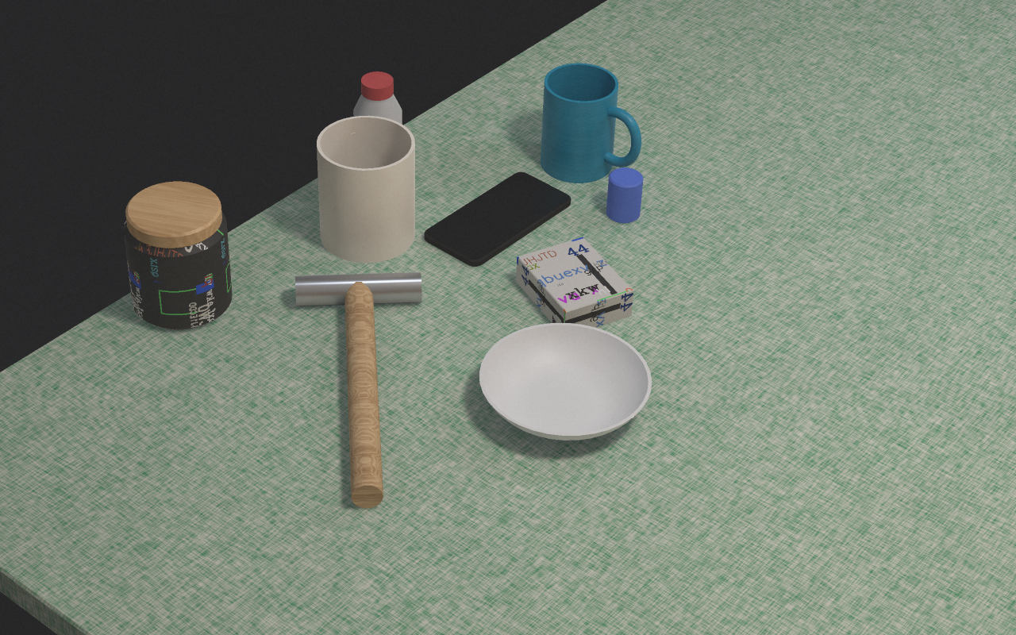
What does the mug located at 583,124 measure across in m? Roughly is fine.
Approx. 0.1 meters

Please tell me the depth of the phone located at 497,219 as seen from the camera. [m] Roughly is fine.
Approx. 1.8 meters

how far apart the mug located at 583,124 and the hammer located at 361,361
[m] Roughly is fine.
Approx. 0.4 meters

